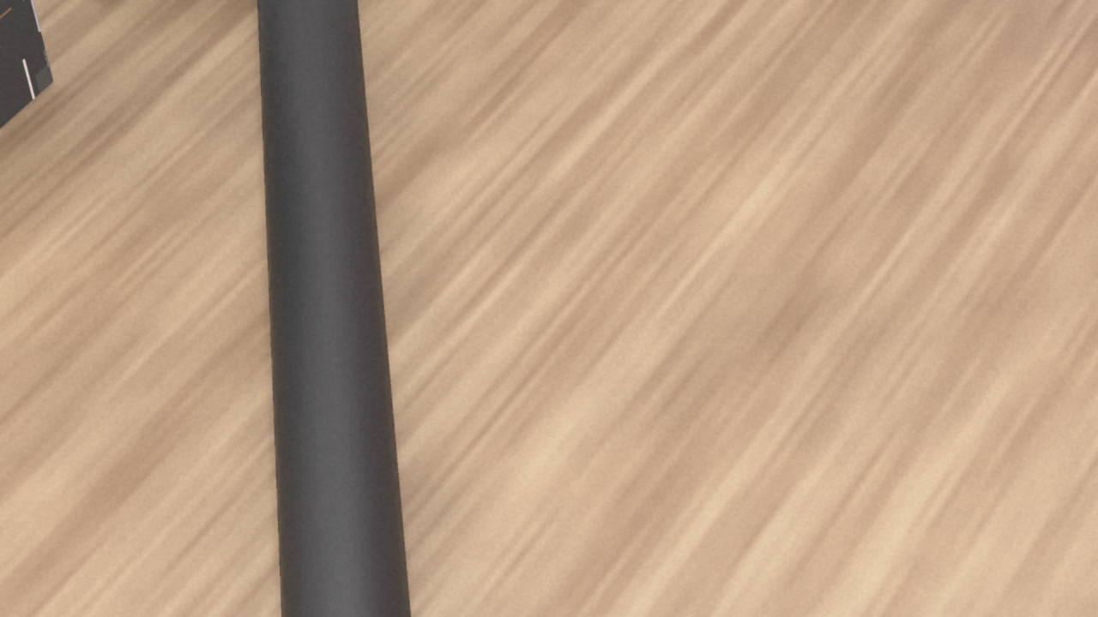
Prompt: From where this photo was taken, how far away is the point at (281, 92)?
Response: About 53.5 centimeters.

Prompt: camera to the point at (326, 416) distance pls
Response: About 46.4 centimeters.

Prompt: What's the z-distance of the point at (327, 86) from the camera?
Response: About 53.4 centimeters.

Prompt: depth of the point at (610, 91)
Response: About 56.7 centimeters.

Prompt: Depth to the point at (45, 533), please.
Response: About 47.8 centimeters.

